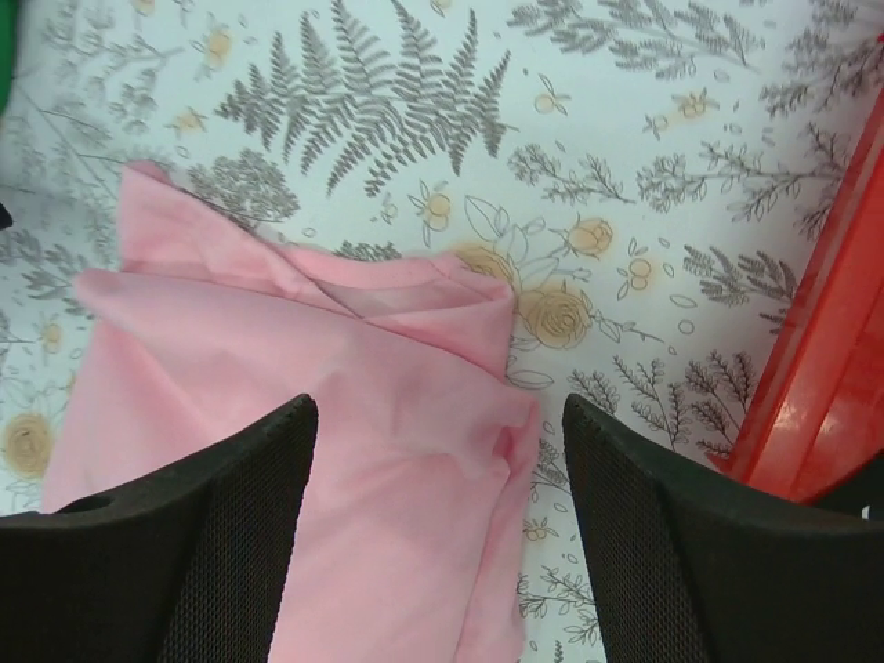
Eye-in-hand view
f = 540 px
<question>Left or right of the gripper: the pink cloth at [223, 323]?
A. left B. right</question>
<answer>A. left</answer>
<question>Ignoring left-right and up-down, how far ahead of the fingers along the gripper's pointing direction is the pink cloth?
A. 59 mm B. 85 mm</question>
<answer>B. 85 mm</answer>
